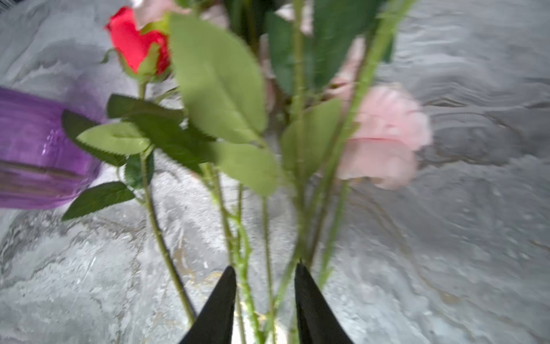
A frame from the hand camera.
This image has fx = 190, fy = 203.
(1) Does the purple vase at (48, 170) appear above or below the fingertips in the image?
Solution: above
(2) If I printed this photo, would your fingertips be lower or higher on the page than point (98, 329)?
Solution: higher
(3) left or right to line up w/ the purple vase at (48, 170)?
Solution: left
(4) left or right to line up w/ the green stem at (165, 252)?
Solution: left
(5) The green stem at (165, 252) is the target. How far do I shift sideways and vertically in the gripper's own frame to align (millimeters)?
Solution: 92 mm left, 60 mm down
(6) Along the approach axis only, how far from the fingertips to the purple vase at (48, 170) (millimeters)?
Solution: approximately 97 mm
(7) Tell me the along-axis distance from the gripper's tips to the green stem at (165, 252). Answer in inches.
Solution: approximately 2.6 in
